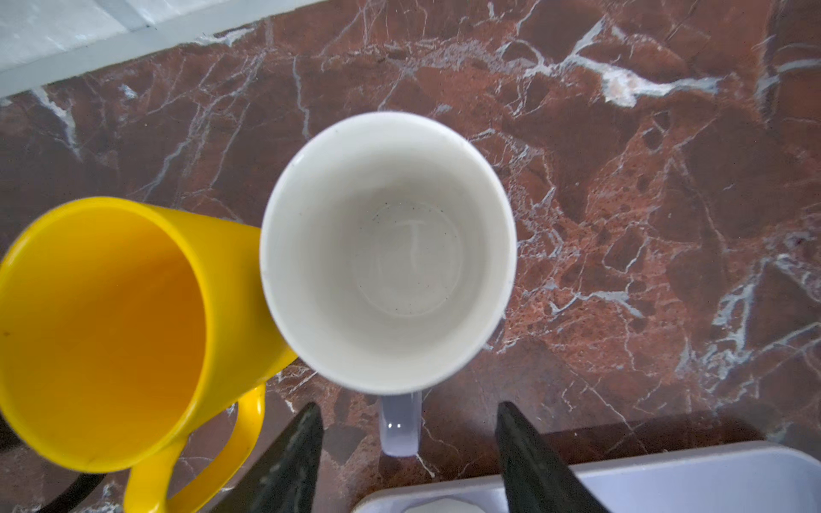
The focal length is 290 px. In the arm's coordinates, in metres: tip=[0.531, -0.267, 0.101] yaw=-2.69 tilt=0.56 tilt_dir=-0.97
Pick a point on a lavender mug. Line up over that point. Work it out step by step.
Lavender mug: at (386, 248)
Where the gripper would land: (409, 407)
Offset right in the image ≈ -0.019 m
Offset up in the image ≈ 0.062 m
Image right, in the arm's axes = (cos(yaw), sin(yaw)) = (cos(-2.69), sin(-2.69)) = (-0.900, -0.436)
Image up, in the arm's axes = (-sin(yaw), cos(yaw)) = (0.436, -0.900)
Move = offset right · image right + offset up · image up = -0.019 · (-0.900, -0.436) + 0.062 · (0.436, -0.900) = (0.044, -0.048) m
Target = tip + move = (0.531, -0.267) + (0.044, -0.048) = (0.575, -0.315) m
Distance to move = √(0.044² + (-0.048)²) = 0.065 m
Already lined up (within 0.02 m)? 0.065 ≥ 0.02, so no
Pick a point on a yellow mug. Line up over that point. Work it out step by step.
Yellow mug: at (111, 328)
Where the gripper would land: (409, 407)
Offset right in the image ≈ -0.123 m
Offset up in the image ≈ 0.025 m
Image right, in the arm's axes = (cos(yaw), sin(yaw)) = (cos(-2.69), sin(-2.69)) = (-0.900, -0.436)
Image up, in the arm's axes = (-sin(yaw), cos(yaw)) = (0.436, -0.900)
Move = offset right · image right + offset up · image up = -0.123 · (-0.900, -0.436) + 0.025 · (0.436, -0.900) = (0.122, 0.031) m
Target = tip + move = (0.531, -0.267) + (0.122, 0.031) = (0.653, -0.236) m
Distance to move = √(0.122² + 0.031²) = 0.126 m
Already lined up (within 0.02 m)? 0.126 ≥ 0.02, so no
